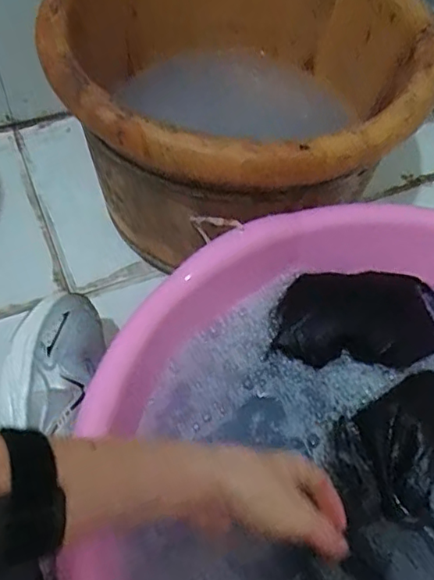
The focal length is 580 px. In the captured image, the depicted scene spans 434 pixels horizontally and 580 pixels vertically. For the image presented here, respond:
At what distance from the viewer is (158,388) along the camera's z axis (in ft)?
1.51

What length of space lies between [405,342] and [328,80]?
0.40 meters

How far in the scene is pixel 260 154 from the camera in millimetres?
444

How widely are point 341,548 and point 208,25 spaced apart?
69.1 centimetres

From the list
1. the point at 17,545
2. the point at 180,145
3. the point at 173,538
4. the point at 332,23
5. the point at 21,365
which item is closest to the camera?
the point at 17,545

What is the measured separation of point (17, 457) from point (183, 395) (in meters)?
0.20

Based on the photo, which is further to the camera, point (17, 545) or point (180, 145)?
point (180, 145)

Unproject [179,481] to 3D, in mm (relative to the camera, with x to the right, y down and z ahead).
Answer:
(-19, 99, 304)

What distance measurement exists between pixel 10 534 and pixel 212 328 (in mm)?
260

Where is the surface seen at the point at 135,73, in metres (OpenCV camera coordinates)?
(-0.112, -0.296, 0.793)

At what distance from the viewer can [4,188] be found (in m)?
0.80

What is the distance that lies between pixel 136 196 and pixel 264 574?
13.43 inches

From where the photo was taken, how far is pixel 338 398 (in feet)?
1.54

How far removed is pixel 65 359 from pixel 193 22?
1.736 feet

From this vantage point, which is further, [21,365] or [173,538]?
[21,365]

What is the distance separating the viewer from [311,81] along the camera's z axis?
77.4 cm

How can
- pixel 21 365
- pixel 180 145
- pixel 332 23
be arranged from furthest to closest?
1. pixel 332 23
2. pixel 21 365
3. pixel 180 145

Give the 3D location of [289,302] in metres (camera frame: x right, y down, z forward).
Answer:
(0.063, 0.011, 0.508)

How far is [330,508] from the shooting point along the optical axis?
382 millimetres

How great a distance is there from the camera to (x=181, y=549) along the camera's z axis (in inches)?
15.47

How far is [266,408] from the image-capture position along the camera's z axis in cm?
46.2

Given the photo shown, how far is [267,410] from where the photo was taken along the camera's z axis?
1.513 feet

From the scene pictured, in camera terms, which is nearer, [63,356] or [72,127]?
[63,356]
